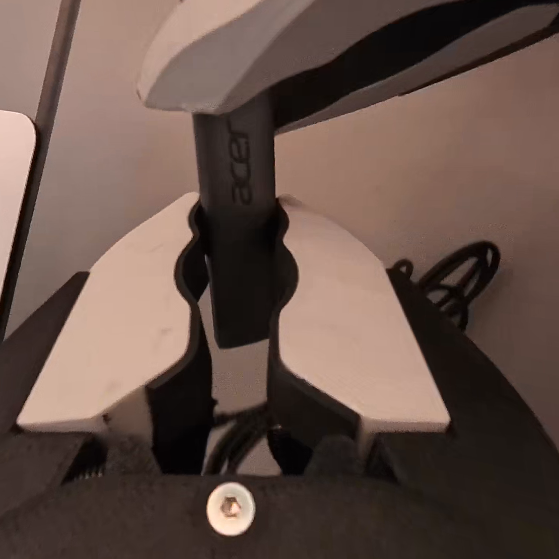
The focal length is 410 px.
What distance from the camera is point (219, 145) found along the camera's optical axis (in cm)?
9.8

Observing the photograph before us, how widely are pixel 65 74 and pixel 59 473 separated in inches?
15.26

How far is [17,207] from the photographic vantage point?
0.348 meters

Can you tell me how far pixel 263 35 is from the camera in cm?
6.3

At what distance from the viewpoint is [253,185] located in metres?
0.106

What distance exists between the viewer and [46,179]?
343mm

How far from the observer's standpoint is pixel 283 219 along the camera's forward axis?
0.369 ft

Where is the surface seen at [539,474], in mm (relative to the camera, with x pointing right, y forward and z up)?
(36, 65, -26)

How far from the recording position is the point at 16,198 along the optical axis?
348 mm

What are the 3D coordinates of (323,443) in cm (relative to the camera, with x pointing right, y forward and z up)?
(0.6, 6.5, -2.3)

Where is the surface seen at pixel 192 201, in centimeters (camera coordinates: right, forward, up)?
(-2.7, 11.6, 2.4)

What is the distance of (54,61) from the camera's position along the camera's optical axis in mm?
336

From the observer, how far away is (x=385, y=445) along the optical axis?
0.066 meters
